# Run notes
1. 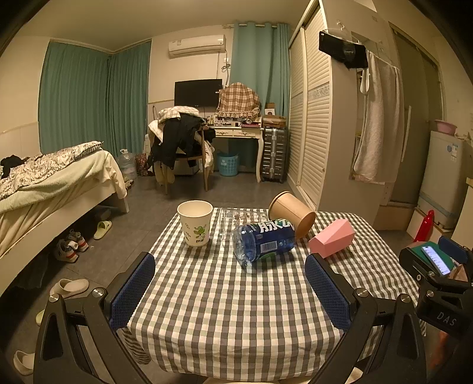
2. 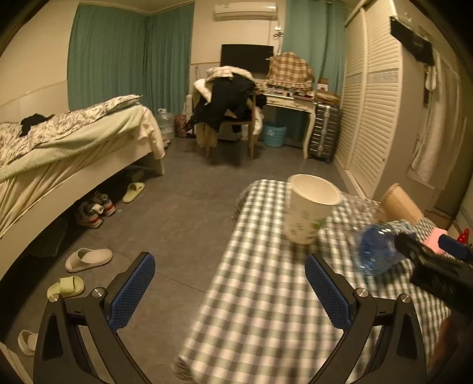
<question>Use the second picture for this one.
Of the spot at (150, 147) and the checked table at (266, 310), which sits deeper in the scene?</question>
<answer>the spot at (150, 147)</answer>
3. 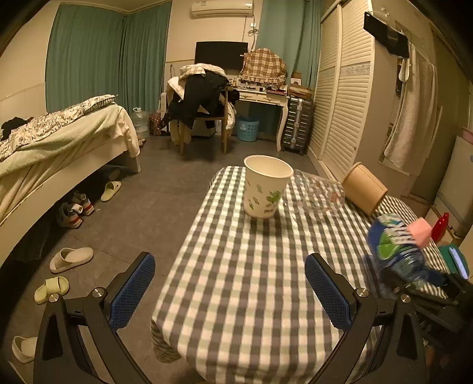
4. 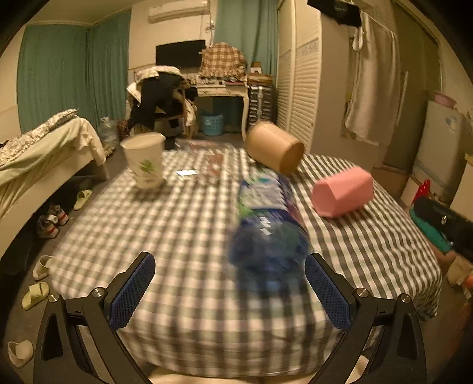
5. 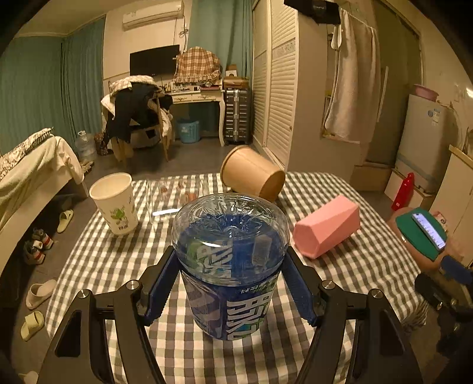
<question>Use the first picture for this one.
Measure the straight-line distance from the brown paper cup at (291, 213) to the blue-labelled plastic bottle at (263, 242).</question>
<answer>0.125 metres</answer>
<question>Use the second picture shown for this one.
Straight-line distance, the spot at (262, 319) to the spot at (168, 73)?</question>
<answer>3.402 metres</answer>
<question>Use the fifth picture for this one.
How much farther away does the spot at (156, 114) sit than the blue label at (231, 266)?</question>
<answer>1.381 metres</answer>
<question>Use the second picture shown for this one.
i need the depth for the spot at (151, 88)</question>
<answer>2.634 metres</answer>
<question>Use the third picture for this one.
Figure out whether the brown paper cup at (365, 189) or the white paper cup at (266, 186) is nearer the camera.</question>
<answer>the white paper cup</answer>
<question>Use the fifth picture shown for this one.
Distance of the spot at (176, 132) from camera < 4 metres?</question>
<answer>yes</answer>
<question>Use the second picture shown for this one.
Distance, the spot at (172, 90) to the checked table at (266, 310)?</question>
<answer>3.282 metres</answer>
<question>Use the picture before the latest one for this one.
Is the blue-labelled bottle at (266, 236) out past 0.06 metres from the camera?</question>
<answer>yes</answer>
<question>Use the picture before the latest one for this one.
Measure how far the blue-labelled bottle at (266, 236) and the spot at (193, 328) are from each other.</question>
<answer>0.093 metres</answer>
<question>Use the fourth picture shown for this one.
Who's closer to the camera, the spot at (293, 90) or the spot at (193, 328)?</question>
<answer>the spot at (193, 328)</answer>
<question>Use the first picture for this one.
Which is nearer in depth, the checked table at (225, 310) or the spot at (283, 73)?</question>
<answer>the checked table at (225, 310)</answer>
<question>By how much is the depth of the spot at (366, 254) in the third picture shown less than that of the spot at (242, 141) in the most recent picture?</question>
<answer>1.999 metres</answer>
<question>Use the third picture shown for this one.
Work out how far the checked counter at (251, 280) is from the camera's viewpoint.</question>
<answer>0.188 metres</answer>
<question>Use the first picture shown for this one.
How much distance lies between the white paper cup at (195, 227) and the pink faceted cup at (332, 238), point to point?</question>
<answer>0.270 metres</answer>
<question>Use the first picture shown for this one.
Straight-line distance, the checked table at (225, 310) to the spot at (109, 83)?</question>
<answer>3.899 metres</answer>
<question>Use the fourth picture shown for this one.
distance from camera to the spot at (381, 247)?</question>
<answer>0.174 metres</answer>
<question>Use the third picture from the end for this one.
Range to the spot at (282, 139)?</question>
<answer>2.098 metres</answer>
